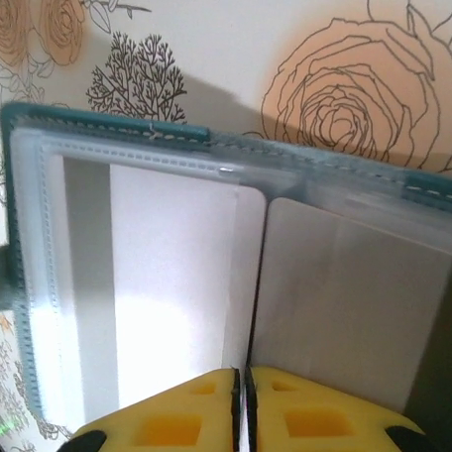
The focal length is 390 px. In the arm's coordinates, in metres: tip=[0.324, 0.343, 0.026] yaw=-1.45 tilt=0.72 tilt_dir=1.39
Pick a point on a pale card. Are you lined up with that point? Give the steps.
Pale card: pixel (178, 288)
Going straight down, the gripper lands at: (271, 363)
Error right in the image: about -0.014 m
Error up in the image: about 0.024 m
Image right, in the arm's axes = (cos(yaw), sin(yaw)) = (cos(-1.45), sin(-1.45)) = (0.121, -0.993)
Image up, in the arm's axes = (-sin(yaw), cos(yaw)) = (0.993, 0.121)
Move = error right * image right + error up * image up = -0.014 * (0.121, -0.993) + 0.024 * (0.993, 0.121) = (0.022, 0.017) m
New position = tip + move = (0.324, 0.343) + (0.022, 0.017) = (0.346, 0.360) m
Distance to move = sqrt(0.022^2 + 0.017^2) = 0.028 m
Lined up (within 0.02 m)? 0.028 >= 0.02, so no
